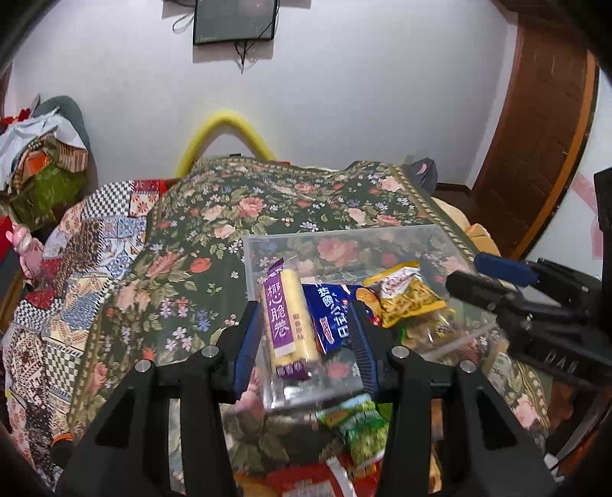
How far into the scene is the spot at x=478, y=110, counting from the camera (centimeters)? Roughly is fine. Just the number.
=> 130
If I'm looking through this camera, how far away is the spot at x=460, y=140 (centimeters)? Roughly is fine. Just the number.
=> 150
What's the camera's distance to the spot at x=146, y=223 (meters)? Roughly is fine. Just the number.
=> 0.54
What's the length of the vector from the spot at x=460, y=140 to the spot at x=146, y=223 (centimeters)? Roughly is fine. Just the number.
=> 214
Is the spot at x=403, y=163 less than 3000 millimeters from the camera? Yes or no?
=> Yes.
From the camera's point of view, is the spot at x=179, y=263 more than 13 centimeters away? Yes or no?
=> Yes.
